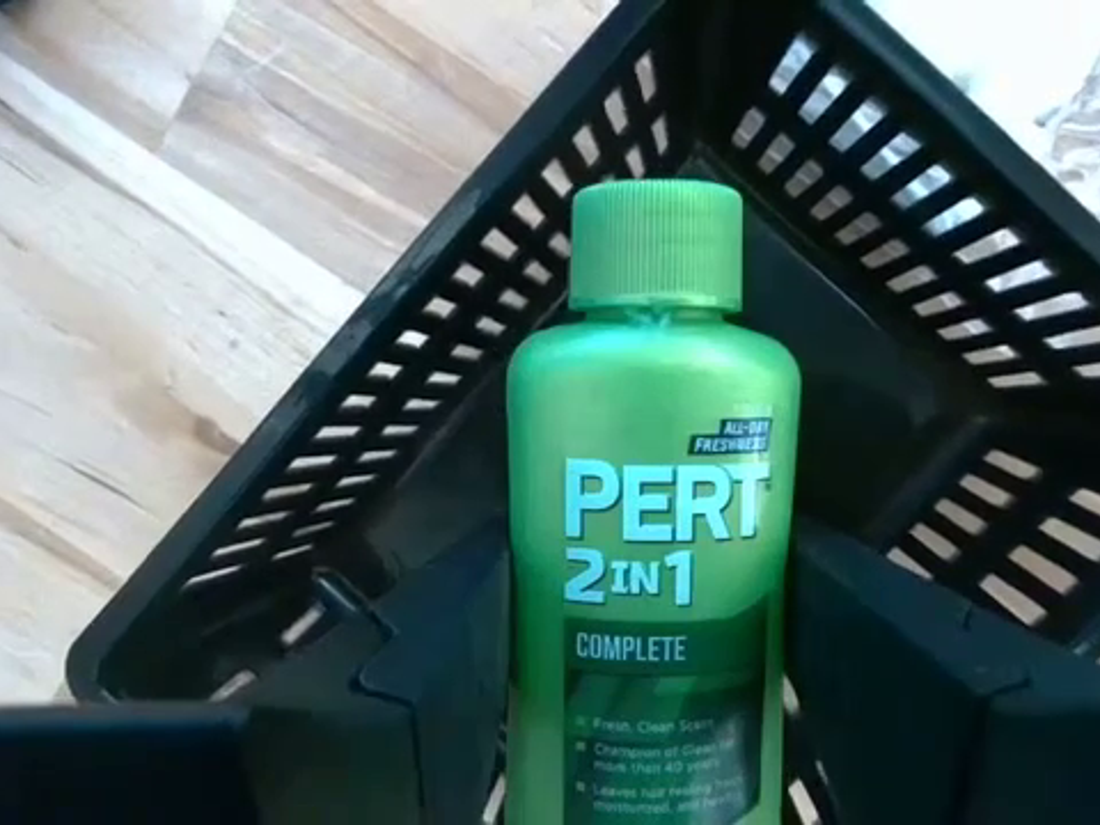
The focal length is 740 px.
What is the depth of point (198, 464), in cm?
16.7
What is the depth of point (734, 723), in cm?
8.6
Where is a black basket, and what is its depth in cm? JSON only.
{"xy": [1043, 436], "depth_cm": 13.6}
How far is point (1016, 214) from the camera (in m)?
0.103
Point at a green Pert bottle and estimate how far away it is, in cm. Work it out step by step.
Pixel: (651, 390)
Opposite edges: (512, 503), (791, 503)
Size in pixels = 791 - 512 = 279 px
True size: about 3.4 cm
Distance from the camera = focal length * true size / size in pixels = 740 * 3.4 / 279 = 9.0 cm
